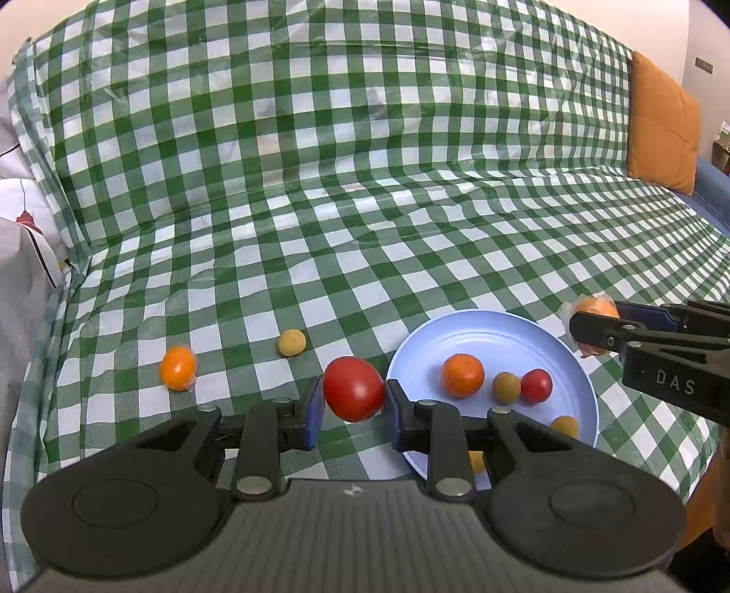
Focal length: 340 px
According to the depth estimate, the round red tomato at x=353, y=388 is 5.4 in from the camera.
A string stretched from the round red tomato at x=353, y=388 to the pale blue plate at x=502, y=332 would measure 9.6 in.
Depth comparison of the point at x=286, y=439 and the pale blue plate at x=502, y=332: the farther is the pale blue plate at x=502, y=332.
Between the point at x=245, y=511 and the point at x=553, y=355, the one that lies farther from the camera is the point at x=553, y=355.
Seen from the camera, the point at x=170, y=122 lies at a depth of 15.4 in.
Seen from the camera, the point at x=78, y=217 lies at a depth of 15.3 in.
